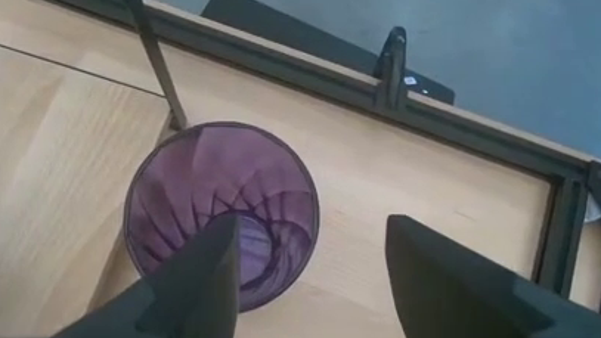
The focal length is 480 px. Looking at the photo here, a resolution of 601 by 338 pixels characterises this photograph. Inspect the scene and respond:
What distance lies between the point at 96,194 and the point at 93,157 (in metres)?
0.028

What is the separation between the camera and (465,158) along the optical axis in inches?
16.16

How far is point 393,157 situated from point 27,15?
0.350 metres

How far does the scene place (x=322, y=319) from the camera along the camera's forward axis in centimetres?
36.2

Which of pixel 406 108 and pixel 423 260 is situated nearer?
pixel 423 260

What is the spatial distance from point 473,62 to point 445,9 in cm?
18.7

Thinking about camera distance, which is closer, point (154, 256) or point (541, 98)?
point (154, 256)

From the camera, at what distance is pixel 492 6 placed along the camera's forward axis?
4.780 ft

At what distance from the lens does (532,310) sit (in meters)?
0.067

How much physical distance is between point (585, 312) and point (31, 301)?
1.079 feet

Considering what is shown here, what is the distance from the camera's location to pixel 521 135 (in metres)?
0.408

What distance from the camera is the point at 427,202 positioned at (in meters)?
0.396

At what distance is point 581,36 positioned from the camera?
1.450 metres

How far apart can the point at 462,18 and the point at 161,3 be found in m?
1.221

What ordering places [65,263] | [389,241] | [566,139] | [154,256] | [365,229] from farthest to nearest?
[566,139], [365,229], [65,263], [154,256], [389,241]

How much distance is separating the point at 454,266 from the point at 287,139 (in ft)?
1.074

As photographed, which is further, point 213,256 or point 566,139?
point 566,139

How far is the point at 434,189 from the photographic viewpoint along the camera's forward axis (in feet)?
1.313

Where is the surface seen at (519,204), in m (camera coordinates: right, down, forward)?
(0.178, 0.029, 0.401)

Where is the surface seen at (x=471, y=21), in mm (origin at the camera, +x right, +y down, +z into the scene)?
(503, -436, 1436)

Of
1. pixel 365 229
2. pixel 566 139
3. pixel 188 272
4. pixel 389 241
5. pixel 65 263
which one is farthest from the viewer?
pixel 566 139

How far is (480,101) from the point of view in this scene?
4.464 ft

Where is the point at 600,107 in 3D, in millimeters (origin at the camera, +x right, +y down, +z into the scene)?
(840, -174, 1384)
